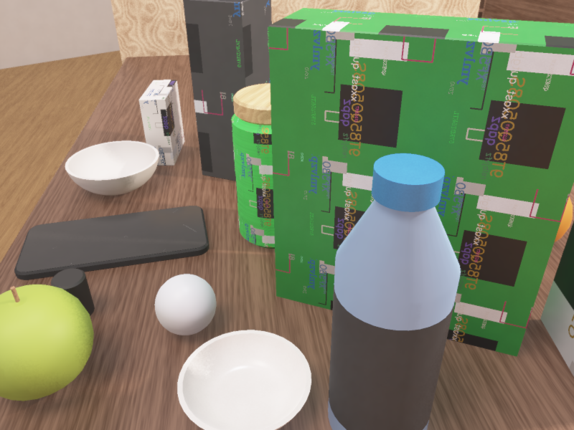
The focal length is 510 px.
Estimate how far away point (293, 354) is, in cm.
32.6
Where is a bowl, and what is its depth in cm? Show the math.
Location: (244, 382)
Edge pixels: (178, 380), (311, 380)
Apparent size = 311 - 178 = 133 px
Physical size ~ 8.0 cm
Distance from the camera = focal length * physical size / apparent size = 510 * 8.0 / 133 = 30.7 cm
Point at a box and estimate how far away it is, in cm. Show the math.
Location: (163, 120)
Edge pixels: (156, 80), (167, 164)
Apparent size = sqrt((167 - 156)**2 + (164 - 80)**2) = 85 px
Physical size ~ 10.1 cm
Distance from the camera = focal length * physical size / apparent size = 510 * 10.1 / 85 = 60.6 cm
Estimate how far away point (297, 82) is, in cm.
30.3
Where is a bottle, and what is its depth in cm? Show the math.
Location: (392, 302)
Edge pixels: (333, 289), (455, 296)
Apparent size = sqrt((455 - 333)**2 + (296 - 289)**2) = 122 px
Physical size ~ 5.6 cm
Distance from the camera = focal length * physical size / apparent size = 510 * 5.6 / 122 = 23.4 cm
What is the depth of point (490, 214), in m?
0.300
